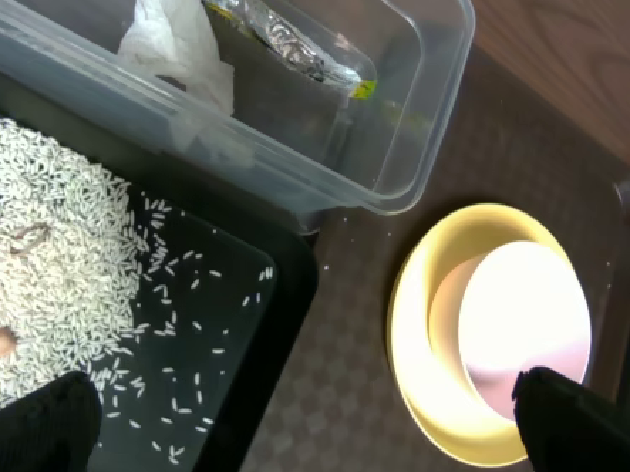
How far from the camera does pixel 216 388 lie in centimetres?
26.8

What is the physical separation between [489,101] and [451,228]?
12.3cm

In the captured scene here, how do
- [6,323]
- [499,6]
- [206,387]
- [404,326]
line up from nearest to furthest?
[6,323], [206,387], [404,326], [499,6]

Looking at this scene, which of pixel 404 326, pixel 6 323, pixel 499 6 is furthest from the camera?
pixel 499 6

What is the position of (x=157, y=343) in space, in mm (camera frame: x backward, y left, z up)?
(-257, 89, -60)

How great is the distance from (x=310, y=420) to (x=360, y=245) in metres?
0.12

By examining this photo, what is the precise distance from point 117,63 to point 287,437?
228mm

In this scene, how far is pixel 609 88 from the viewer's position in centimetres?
45.4

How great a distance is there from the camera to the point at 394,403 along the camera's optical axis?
319mm

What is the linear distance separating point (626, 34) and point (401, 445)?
463 millimetres

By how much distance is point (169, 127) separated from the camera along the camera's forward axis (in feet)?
0.69

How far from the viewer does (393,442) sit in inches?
12.42

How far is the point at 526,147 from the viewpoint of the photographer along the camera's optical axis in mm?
394

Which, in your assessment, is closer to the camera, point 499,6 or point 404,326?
point 404,326

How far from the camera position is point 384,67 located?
29.8 centimetres

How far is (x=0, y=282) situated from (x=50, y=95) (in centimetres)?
9.8

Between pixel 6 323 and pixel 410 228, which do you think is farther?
pixel 410 228

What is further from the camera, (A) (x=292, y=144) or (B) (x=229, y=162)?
(A) (x=292, y=144)

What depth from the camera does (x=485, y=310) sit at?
1.154 feet

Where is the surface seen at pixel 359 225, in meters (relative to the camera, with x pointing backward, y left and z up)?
(-0.319, -0.030, 0.007)

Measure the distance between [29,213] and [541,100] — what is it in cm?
39.1

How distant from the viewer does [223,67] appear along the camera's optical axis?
26.2cm

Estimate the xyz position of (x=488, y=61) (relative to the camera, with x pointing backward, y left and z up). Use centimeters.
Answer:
(-37.5, -14.1, 14.1)
